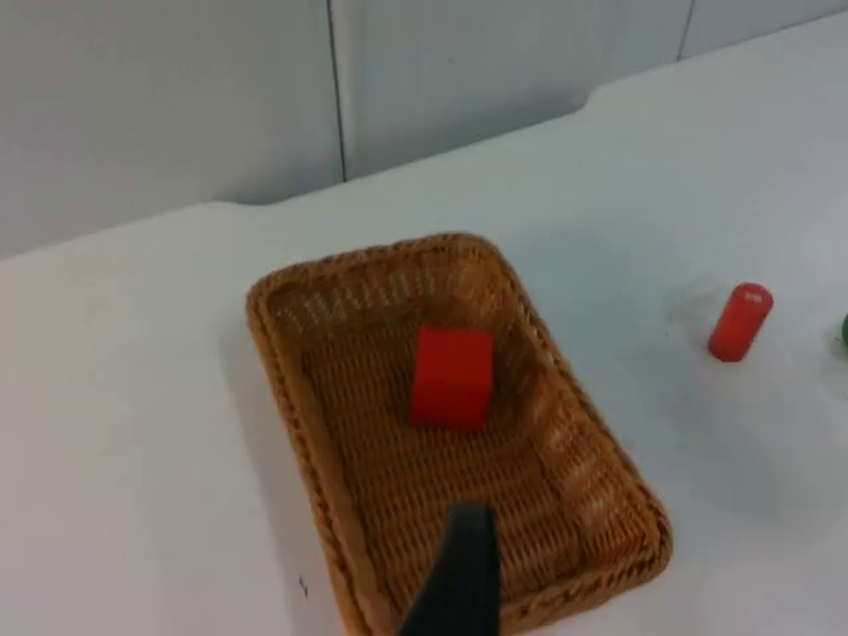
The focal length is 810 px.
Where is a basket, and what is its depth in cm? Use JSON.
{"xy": [318, 437], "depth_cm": 51.6}
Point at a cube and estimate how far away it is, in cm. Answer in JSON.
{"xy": [451, 376], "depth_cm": 51.3}
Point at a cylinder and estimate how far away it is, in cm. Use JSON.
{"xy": [738, 323], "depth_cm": 58.5}
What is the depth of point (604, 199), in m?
0.739
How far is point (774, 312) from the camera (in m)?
0.651
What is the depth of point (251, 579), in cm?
49.3
